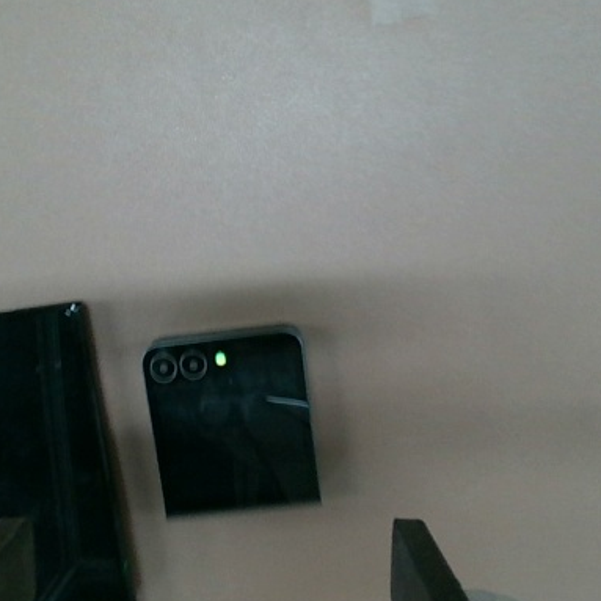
* **forward reach from the jaw tips to the slim black phone @ (226, 391):** 11 centimetres.
* **Wrist-cam up/down from the tool axis toward the slim black phone @ (226, 391):** Up.
